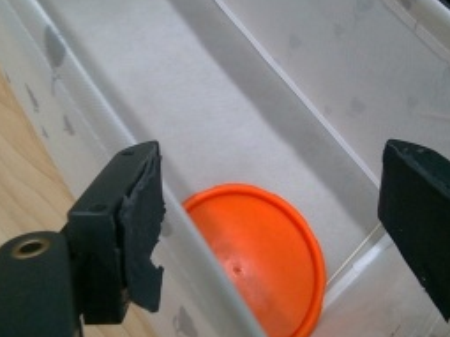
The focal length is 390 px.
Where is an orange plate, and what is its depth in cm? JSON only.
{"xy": [260, 237], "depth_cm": 33.5}
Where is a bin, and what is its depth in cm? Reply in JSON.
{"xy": [246, 44], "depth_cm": 46.9}
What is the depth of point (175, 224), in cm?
15.2
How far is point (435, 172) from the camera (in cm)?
8.2
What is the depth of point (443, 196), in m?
0.07
